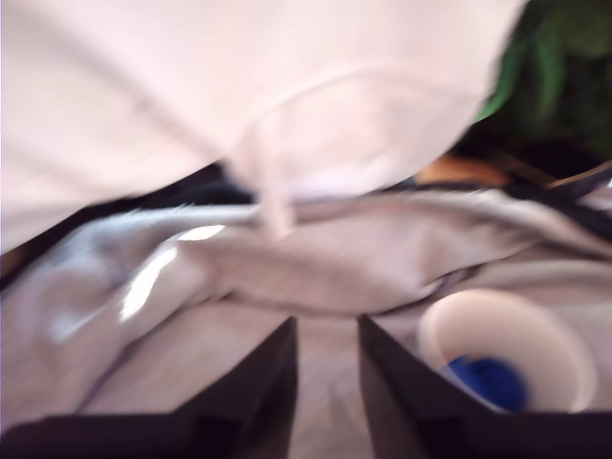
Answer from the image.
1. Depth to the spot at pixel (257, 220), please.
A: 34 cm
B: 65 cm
A
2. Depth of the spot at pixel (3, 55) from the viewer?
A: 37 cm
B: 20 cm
B
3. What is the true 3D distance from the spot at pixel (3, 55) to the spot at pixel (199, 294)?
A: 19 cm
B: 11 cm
A
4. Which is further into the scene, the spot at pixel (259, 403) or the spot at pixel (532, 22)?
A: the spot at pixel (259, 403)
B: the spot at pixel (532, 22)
B
